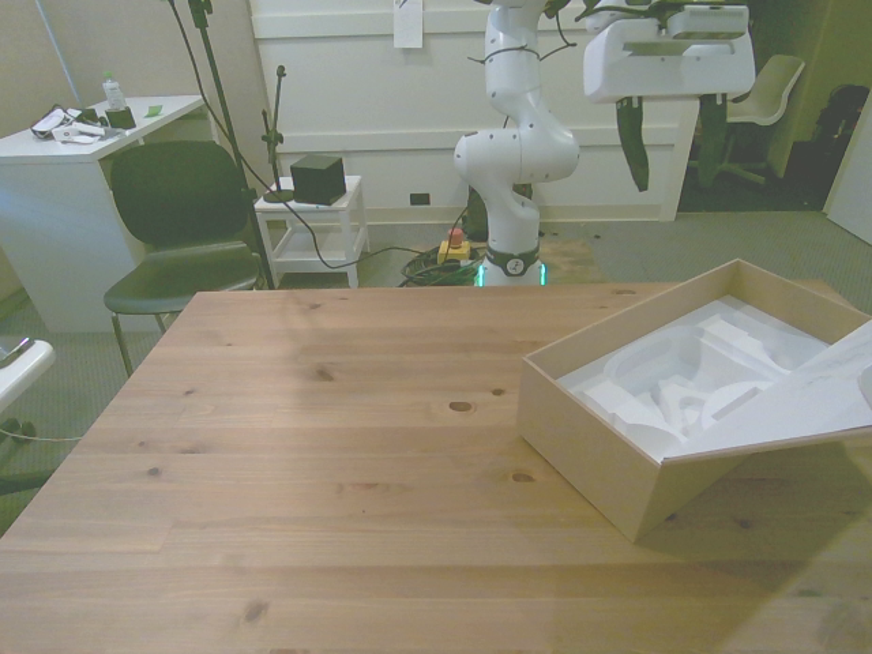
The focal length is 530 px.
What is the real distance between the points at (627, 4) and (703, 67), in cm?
11.6
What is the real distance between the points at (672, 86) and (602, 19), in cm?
10.4
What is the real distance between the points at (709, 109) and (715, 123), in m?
0.02
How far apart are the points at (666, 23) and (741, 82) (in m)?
0.11
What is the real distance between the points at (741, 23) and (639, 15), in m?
0.13
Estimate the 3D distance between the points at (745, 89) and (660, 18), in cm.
13.2
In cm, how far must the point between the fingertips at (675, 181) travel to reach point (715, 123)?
7.7
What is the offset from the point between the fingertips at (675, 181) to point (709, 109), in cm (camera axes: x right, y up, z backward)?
3.4, 7.9, 1.1
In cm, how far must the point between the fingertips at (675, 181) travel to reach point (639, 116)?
8.8
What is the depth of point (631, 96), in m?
0.58
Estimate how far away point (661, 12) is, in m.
0.56
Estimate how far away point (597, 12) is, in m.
0.57
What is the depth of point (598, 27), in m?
0.58
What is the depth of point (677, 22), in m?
0.56
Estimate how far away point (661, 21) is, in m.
0.57
